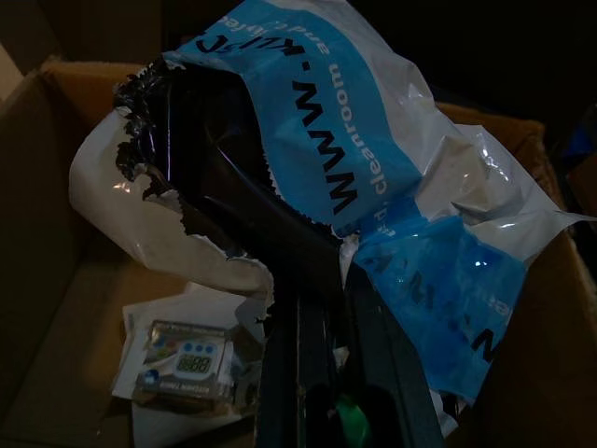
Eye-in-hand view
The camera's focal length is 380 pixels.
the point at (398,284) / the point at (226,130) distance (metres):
0.06
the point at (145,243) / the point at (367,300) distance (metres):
0.05
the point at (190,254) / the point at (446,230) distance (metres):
0.08
